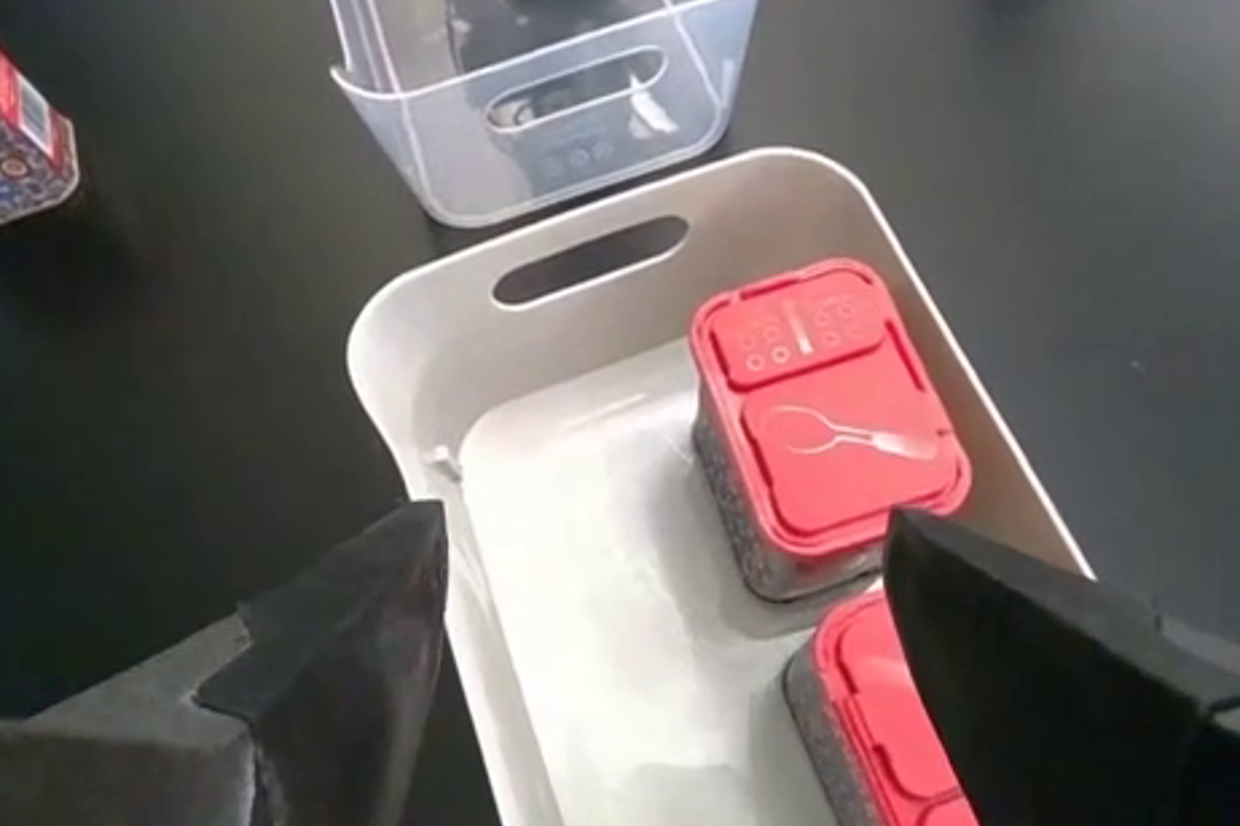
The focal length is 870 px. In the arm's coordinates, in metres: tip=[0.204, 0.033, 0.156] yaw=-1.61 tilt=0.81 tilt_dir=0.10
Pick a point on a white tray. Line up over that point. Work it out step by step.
White tray: pixel (621, 653)
Spot straight below the gripper: (701, 688)
Offset right in the picture ≈ -0.022 m
Offset up in the picture ≈ 0.010 m
Picture right, in the arm's axes = (cos(yaw), sin(yaw)) = (cos(-1.61), sin(-1.61)) = (-0.039, -0.999)
Picture up, in the arm's axes = (-sin(yaw), cos(yaw)) = (0.999, -0.039)
Move = offset right × picture right + offset up × picture up = -0.022 × (-0.039, -0.999) + 0.010 × (0.999, -0.039) = (0.011, 0.022) m
Target = tip + move = (0.204, 0.033) + (0.011, 0.022) = (0.215, 0.055) m
Length of the move = √(0.011² + 0.022²) = 0.025 m
Lined up before moving (within 0.02 m)? 0.025 ≥ 0.02, so no
